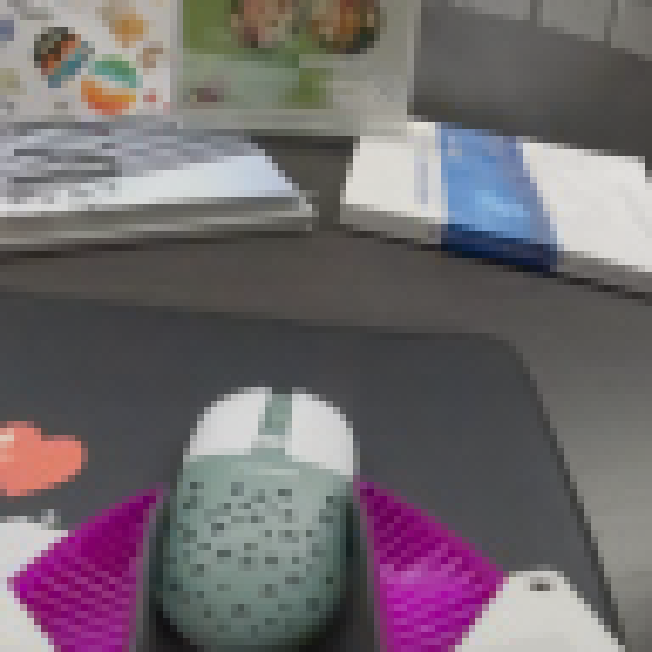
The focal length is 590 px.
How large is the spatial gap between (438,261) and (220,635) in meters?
0.300

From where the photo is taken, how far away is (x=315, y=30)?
0.461 meters

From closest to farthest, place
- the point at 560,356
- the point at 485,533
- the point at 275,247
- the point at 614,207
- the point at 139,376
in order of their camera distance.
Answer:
1. the point at 485,533
2. the point at 139,376
3. the point at 560,356
4. the point at 275,247
5. the point at 614,207

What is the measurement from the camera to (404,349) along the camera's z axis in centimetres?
29.9

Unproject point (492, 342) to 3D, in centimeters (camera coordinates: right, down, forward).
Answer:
(9.1, 1.0, 31.5)

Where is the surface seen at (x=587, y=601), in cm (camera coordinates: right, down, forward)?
(10.1, 10.4, 18.9)

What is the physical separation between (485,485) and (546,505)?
0.028 meters

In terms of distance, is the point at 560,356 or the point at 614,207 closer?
the point at 560,356

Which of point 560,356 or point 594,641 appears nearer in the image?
point 594,641

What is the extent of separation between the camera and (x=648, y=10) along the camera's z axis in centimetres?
53.2

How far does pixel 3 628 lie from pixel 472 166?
1.546ft

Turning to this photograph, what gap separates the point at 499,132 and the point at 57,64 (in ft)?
1.507

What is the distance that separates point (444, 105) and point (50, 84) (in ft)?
1.297

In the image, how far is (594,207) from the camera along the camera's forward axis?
454 mm

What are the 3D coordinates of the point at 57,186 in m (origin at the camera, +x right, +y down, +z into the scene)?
(-0.179, -0.092, 0.362)

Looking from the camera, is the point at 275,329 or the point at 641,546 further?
the point at 275,329

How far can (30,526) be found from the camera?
0.179 metres

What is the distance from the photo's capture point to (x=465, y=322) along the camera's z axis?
0.334m

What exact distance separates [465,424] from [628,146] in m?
0.545

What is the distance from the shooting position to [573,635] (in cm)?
8.2

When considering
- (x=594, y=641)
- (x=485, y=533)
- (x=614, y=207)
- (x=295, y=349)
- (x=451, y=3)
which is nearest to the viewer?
(x=594, y=641)

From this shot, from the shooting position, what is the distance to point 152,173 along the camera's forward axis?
40.3 centimetres

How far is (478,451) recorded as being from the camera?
0.248m
